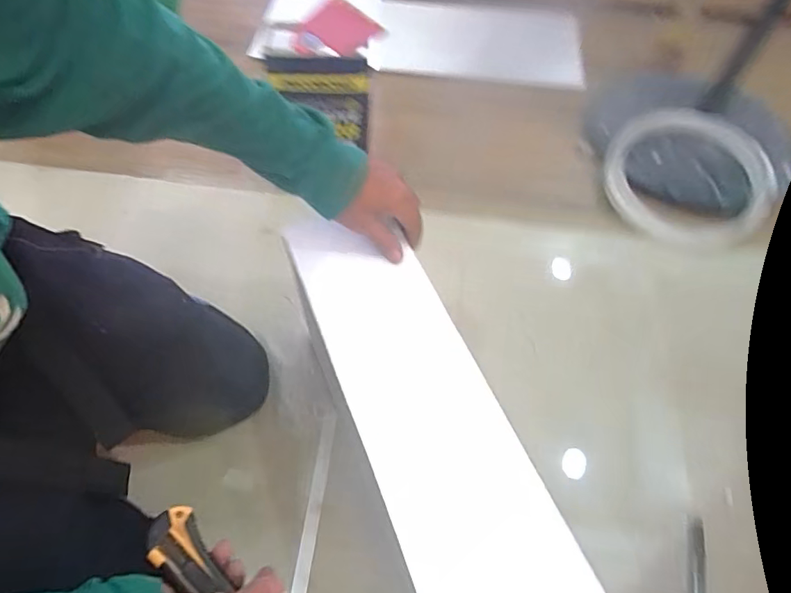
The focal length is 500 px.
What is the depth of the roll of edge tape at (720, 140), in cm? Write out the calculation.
Edge pixels: (601, 179), (777, 180)
Physical size ≈ 30.3 cm
Size in pixels = sqrt((777 - 601)^2 + (180 - 179)^2) = 176 px
Distance from the camera = focal length * physical size / size in pixels = 500 * 30.3 / 176 = 86.1 cm
